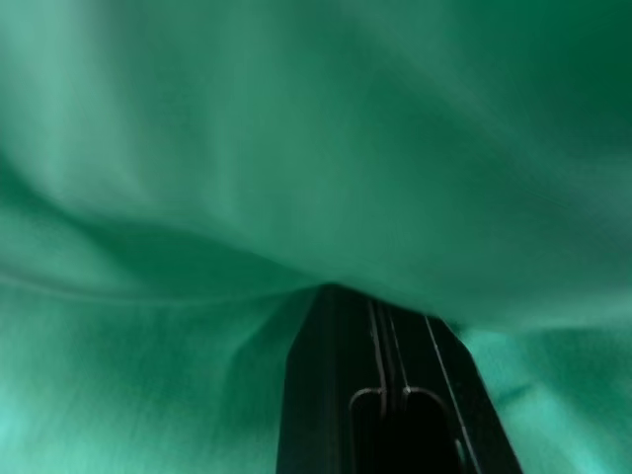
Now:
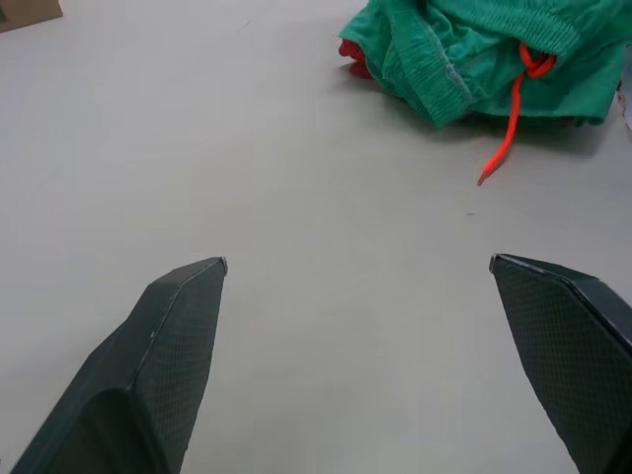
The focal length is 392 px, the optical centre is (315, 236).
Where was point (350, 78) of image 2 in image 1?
out of view
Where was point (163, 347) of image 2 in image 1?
on the gripper
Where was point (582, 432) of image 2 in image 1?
on the gripper
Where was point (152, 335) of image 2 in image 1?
on the gripper
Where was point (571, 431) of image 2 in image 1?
on the gripper
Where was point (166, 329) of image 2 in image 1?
on the gripper
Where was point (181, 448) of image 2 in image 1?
on the gripper
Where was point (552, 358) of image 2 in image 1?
on the gripper
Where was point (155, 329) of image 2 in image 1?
on the gripper
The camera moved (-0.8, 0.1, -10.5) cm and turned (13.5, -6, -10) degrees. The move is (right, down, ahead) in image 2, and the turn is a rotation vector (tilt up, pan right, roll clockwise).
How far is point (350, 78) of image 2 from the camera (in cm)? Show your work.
In image 1: out of view, so can't triangulate
Depth by eye ≈ 32.9 cm
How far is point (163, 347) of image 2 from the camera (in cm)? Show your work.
In image 1: it moves with the camera, so can't triangulate
Depth by eye ≈ 6.3 cm
